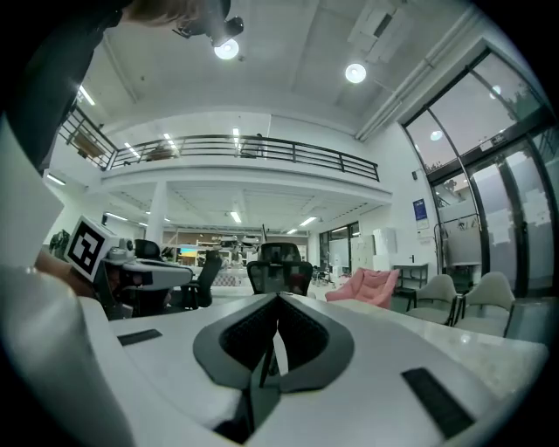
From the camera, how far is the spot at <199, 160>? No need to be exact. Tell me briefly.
That's 7 ft.
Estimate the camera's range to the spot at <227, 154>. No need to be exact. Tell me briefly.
About 8 ft from the camera.
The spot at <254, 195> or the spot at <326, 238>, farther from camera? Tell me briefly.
That's the spot at <326, 238>.
